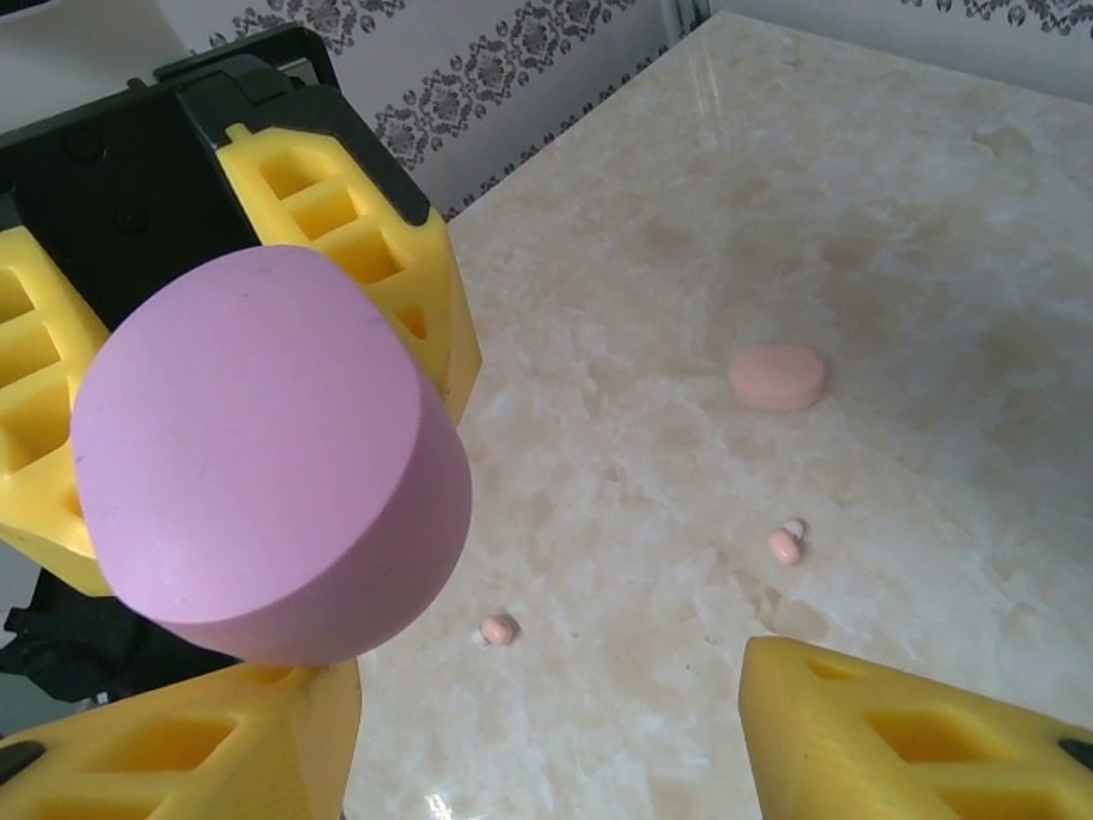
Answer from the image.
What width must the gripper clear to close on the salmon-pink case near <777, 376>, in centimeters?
6.0 cm.

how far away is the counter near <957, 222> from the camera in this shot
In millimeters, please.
472 mm.

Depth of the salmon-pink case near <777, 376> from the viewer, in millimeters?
431 mm.

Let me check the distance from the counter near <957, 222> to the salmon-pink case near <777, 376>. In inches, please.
7.3 in.

